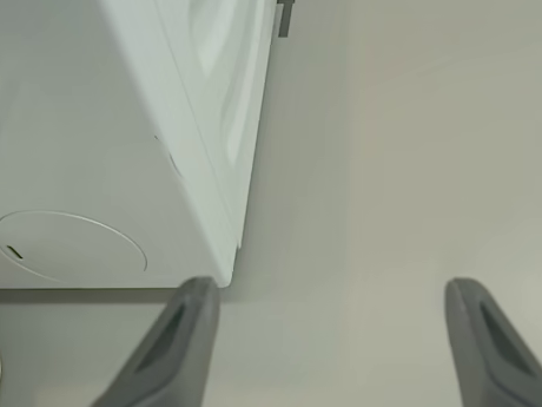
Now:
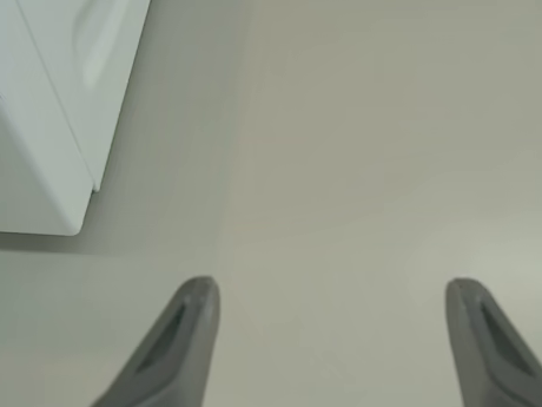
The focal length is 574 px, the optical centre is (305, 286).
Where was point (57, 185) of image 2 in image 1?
[215, 245]
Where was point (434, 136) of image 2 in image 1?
[530, 174]
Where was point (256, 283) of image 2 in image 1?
[381, 318]
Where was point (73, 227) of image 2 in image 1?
[225, 279]
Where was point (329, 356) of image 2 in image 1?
[454, 380]
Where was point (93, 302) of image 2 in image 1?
[243, 343]
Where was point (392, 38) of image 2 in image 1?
[481, 89]
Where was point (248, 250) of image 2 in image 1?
[370, 290]
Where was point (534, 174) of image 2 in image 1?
out of view
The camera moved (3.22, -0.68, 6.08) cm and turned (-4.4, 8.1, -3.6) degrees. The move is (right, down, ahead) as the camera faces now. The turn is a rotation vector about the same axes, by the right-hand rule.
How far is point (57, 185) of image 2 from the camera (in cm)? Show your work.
Same point in image 1: (215, 245)
Lens distortion: small
With the camera's turn undone = (215, 245) rotated by (4.4, -8.1, 3.6) degrees = (133, 190)
Shift in x = 133 − 57 = 76 px
Pixels from centre = 133 − 305 = -172 px
Depth = (focal length × move right − pixels from centre × move ahead) / shift = (574 × 3.22 − (-172) × 6.08) / 76 = (1848.28 − (-1045.76)) / 76 = 2894.04 / 76 = 38.1 cm
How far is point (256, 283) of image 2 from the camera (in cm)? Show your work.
Same point in image 1: (381, 318)
Lens distortion: small
With the camera's turn undone = (381, 318) rotated by (4.4, -8.1, 3.6) degrees = (299, 276)
Shift in x = 299 − 256 = 43 px
Pixels from centre = 299 − 305 = -6 px
Depth = (focal length × move right − pixels from centre × move ahead) / shift = (574 × 3.22 − (-6) × 6.08) / 43 = (1848.28 − (-36.48)) / 43 = 1884.76 / 43 = 43.8 cm
